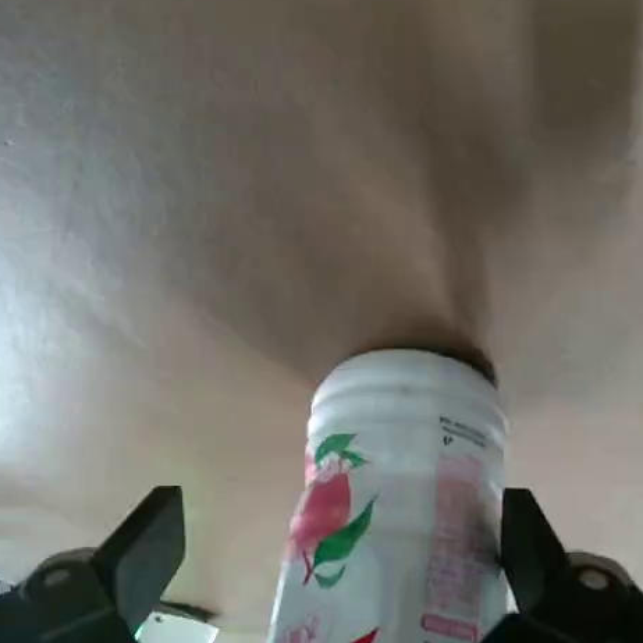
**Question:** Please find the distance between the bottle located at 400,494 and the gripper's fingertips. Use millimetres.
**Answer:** Around 29 mm

